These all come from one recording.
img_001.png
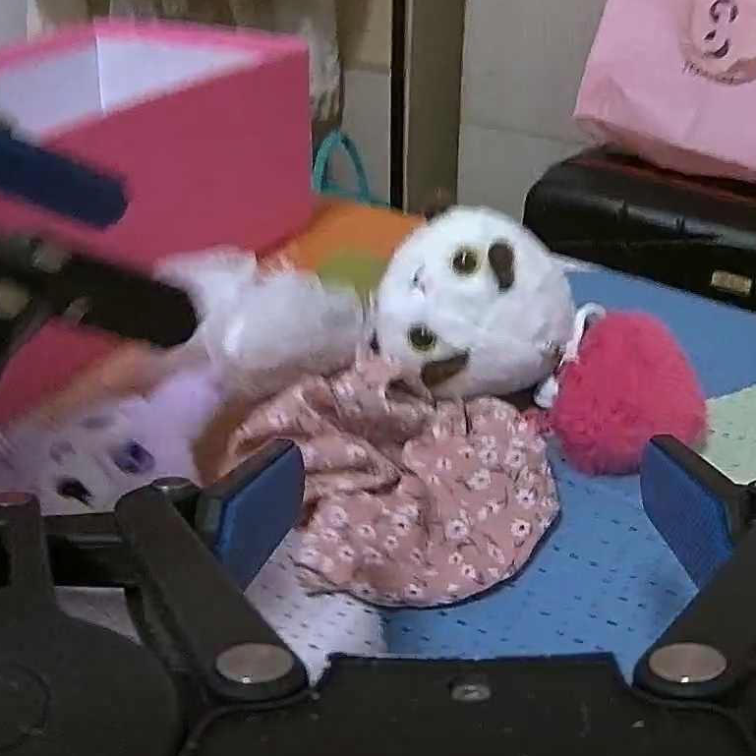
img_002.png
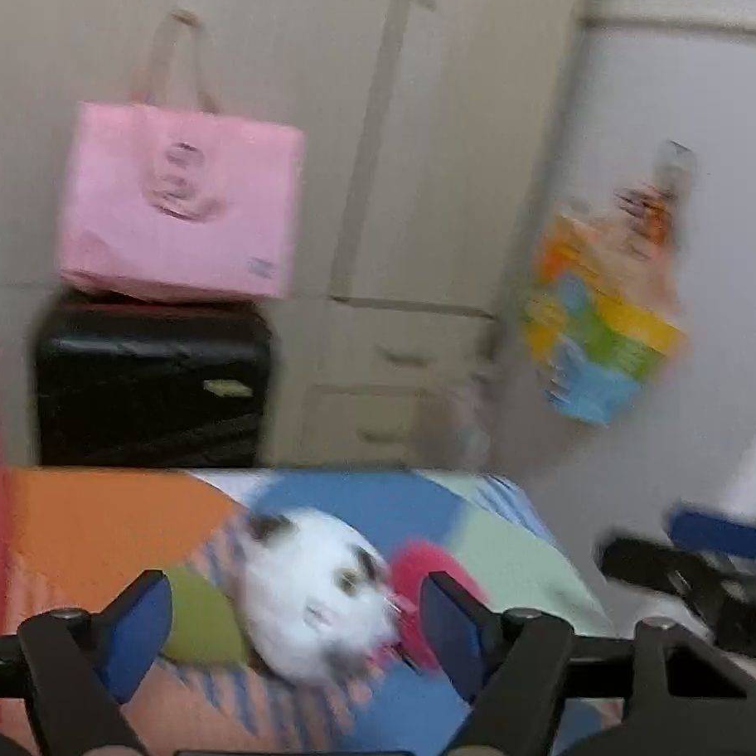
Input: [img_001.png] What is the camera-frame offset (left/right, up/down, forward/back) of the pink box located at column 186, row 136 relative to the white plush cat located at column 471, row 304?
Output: left by 0.132 m, then up by 0.076 m, then forward by 0.053 m
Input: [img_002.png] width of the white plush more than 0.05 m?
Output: yes
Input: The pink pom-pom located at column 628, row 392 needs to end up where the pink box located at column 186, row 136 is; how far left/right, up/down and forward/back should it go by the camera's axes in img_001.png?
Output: left by 0.188 m, then up by 0.108 m, then forward by 0.061 m
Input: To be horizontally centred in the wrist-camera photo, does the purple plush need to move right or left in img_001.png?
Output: right
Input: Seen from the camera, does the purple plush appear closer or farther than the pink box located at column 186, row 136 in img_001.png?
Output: closer
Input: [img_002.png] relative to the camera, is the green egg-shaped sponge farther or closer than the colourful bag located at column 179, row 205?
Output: closer
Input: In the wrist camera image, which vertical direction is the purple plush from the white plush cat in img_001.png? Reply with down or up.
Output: down
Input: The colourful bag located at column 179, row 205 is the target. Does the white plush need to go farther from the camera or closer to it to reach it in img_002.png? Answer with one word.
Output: farther
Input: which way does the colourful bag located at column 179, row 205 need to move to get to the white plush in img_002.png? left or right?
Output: right
